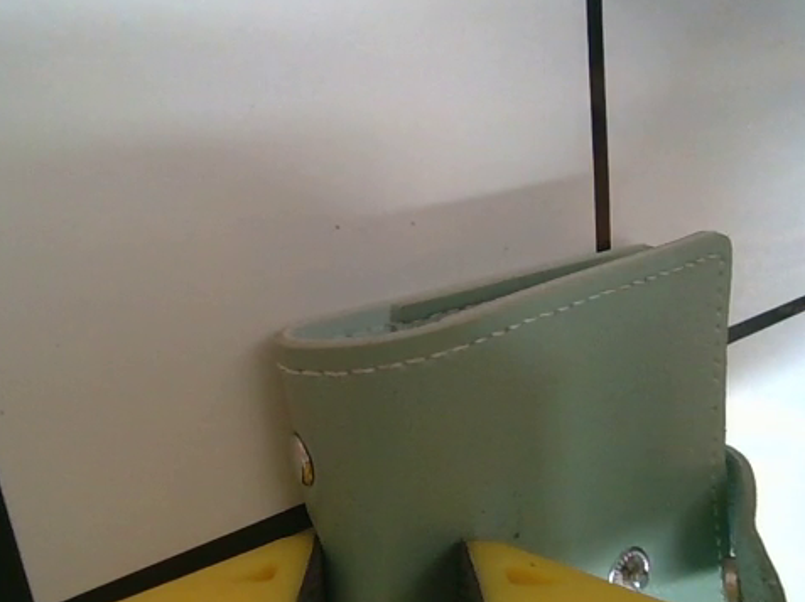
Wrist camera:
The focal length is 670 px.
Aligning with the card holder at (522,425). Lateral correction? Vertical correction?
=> Shift it 0.017 m to the right and 0.021 m up.
